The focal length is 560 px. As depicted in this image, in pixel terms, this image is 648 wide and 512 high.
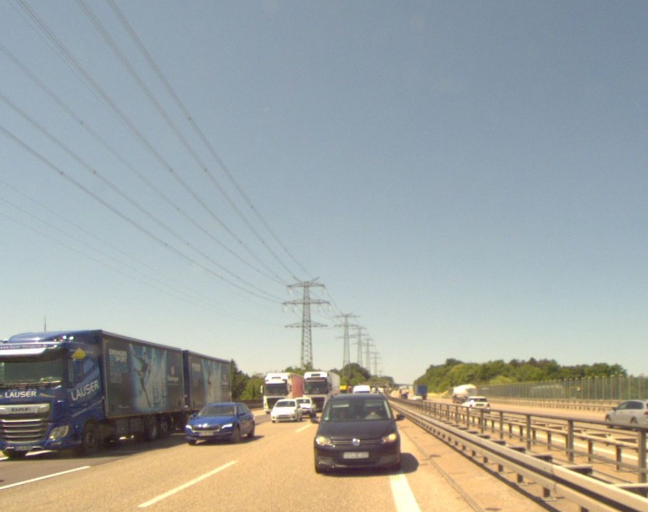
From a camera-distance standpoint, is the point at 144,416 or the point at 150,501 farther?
the point at 144,416

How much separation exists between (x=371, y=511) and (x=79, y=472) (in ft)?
29.0

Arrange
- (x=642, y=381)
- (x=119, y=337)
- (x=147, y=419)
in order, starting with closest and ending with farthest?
(x=119, y=337), (x=147, y=419), (x=642, y=381)

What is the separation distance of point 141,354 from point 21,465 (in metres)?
6.47

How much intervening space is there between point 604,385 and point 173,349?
4673cm

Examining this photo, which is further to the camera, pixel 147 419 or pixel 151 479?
pixel 147 419

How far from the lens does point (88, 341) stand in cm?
1801

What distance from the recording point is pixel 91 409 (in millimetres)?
17187

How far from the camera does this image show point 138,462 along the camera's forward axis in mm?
15235

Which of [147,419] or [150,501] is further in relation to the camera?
[147,419]

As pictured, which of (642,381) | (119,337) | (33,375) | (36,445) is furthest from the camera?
(642,381)

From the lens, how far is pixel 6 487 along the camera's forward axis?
1137 cm

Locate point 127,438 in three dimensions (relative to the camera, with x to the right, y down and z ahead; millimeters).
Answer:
(-7491, 6883, 21000)

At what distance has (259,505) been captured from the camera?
327 inches

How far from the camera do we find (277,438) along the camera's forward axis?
22.2 m

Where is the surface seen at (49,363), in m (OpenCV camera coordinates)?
(-7.96, 3.15, 16.72)

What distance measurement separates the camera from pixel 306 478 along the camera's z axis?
10.9 meters

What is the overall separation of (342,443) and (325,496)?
1.58 m

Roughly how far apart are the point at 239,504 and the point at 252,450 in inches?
361

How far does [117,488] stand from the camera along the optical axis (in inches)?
420

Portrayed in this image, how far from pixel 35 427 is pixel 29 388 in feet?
3.65

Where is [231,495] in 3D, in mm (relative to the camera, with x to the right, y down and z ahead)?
(-1653, 4117, 9271)

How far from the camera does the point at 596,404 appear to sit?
53.1 m
